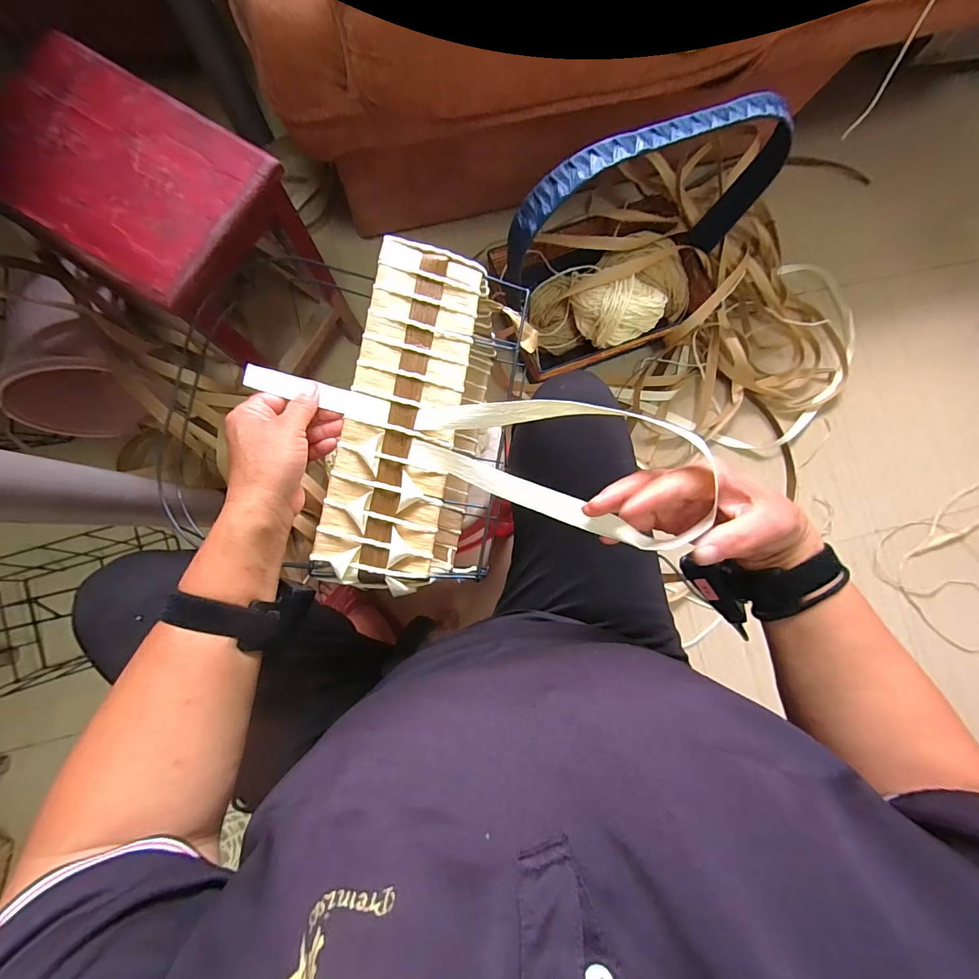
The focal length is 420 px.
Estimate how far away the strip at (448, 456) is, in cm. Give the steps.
Endpoints: (246, 367), (718, 507)
Actual size ≈ 41.0 cm
Size in pixels = √((718 - 246)² + (507 - 367)²) = 492 px
Depth = focal length × actual size / size in pixels = 420 × 41.0 / 492 = 35.0 cm
